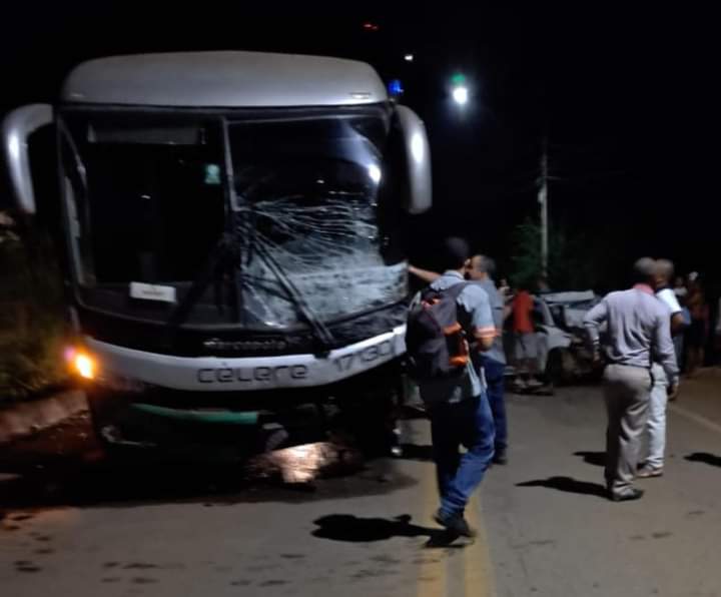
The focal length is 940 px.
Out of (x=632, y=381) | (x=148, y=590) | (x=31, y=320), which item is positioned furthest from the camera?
(x=31, y=320)

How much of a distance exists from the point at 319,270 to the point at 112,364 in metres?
1.70

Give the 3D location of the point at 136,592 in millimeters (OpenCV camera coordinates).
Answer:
(-1233, 1619, 5191)

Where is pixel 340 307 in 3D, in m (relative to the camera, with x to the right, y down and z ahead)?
(-0.15, 0.07, 7.21)

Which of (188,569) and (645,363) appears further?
(645,363)

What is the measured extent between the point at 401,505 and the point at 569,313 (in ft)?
28.9

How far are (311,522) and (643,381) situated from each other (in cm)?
254

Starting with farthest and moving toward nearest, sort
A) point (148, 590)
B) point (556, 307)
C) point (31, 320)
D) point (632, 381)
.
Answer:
point (556, 307) > point (31, 320) > point (632, 381) > point (148, 590)

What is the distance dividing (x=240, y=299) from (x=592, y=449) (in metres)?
3.91

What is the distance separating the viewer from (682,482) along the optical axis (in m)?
7.43

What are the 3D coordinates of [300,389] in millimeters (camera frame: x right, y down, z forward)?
(-451, 685, 7125)

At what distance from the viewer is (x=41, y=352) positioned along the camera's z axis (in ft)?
39.5

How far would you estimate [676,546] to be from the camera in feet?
18.9

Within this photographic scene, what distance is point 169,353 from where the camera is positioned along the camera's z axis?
6.89m

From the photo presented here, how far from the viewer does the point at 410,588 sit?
5.17m

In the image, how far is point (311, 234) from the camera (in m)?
7.36

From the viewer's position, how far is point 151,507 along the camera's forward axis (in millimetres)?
7027

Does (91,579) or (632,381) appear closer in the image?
(91,579)

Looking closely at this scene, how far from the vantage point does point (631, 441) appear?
6.71 meters

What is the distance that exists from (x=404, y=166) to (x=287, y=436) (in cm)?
227

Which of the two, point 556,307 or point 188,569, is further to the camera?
point 556,307

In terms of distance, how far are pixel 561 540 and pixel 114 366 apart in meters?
3.38

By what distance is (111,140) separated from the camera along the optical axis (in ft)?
23.4
